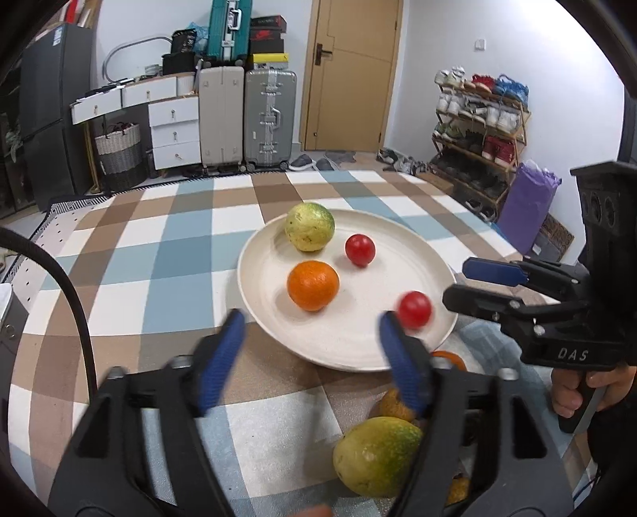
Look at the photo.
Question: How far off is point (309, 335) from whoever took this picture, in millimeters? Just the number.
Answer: 174

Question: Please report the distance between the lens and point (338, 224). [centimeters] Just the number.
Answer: 28.6

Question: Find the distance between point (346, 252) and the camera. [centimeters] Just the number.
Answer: 23.5

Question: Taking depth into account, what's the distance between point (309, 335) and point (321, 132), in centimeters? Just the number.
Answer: 229.0

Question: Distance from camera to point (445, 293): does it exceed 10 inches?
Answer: no

